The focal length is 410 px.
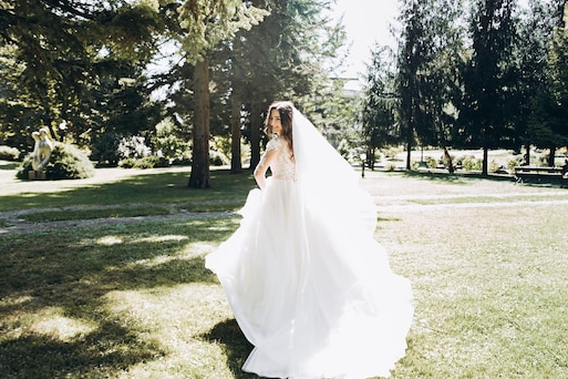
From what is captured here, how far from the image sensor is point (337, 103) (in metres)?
31.4

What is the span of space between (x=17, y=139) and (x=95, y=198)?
30589 mm

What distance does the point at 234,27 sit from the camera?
29.8 feet

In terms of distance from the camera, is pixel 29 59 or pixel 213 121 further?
pixel 213 121

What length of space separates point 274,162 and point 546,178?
25.4 m

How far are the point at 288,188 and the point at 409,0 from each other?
3615 cm

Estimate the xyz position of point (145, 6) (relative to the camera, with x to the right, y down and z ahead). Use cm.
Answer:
(-250, -331, 737)

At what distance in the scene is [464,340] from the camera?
14.4 feet

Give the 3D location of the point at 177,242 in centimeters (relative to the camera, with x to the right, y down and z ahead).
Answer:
(-228, 113, 877)

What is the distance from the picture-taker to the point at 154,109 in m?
21.5

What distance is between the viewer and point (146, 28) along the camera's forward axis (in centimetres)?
757

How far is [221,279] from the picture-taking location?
4502 millimetres

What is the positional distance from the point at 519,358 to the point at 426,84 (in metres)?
33.2

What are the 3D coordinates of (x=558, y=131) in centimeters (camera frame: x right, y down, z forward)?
(1734, -368, 2558)

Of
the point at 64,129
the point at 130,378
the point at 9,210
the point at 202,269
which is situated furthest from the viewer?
the point at 64,129

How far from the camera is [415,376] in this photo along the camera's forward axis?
12.1 ft

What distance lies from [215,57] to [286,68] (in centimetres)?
355

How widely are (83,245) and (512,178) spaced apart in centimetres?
2571

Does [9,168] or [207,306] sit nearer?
[207,306]

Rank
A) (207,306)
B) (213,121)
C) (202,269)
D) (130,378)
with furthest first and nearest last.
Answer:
(213,121)
(202,269)
(207,306)
(130,378)

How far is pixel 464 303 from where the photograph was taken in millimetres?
5429

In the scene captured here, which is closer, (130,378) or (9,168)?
(130,378)

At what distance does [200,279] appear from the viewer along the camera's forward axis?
6382 millimetres
